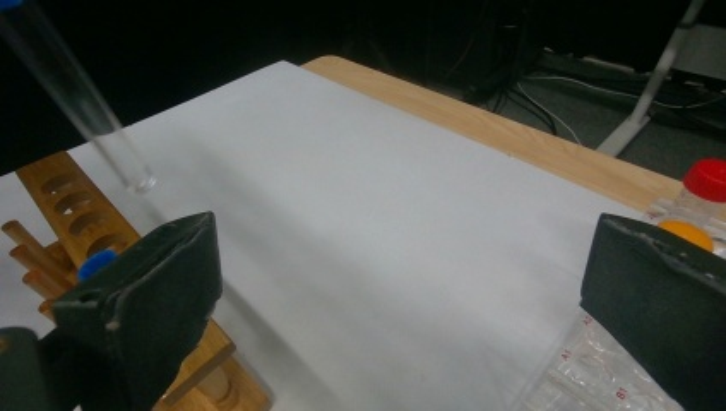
shallower of the spot at pixel (153, 154) and the wooden rack @ (57, 201): The wooden rack @ (57, 201)
lens-to-spot at pixel (574, 122) distance: 156.4 cm
camera range to the spot at pixel (232, 223): 34.6 cm
nearer to lens (the spot at pixel (440, 91) / the spot at pixel (572, 245)): The spot at pixel (572, 245)
the spot at pixel (185, 235) depth estimate: 7.2 cm
the spot at pixel (721, 268) depth estimate: 6.2 cm
